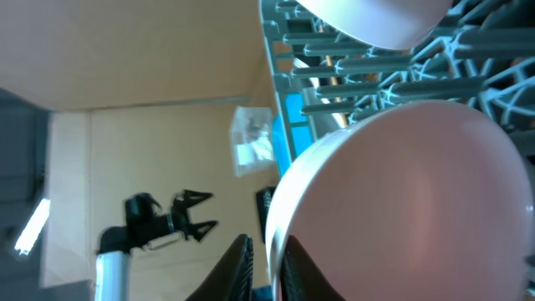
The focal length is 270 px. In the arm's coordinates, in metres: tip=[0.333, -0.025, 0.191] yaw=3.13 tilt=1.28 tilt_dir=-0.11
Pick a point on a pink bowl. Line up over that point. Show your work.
Pink bowl: at (402, 204)
Spot straight below the gripper: (509, 199)
Gap right in the image ≈ -0.027 m
Gap up in the image ≈ -0.011 m
Image right, in the arm's axes = (cos(yaw), sin(yaw)) = (cos(3.13), sin(3.13)) = (-1.000, 0.012)
Image up, in the arm's axes = (-sin(yaw), cos(yaw)) = (-0.012, -1.000)
Move = gap right × image right + gap up × image up = -0.027 × (-1.000, 0.012) + (-0.011) × (-0.012, -1.000) = (0.027, 0.011) m
Target = tip + move = (0.333, -0.025) + (0.027, 0.011) = (0.360, -0.014) m
Length of the move = √(0.027² + 0.011²) = 0.029 m
Lined up before the move (within 0.02 m)? 0.029 ≥ 0.02, so no
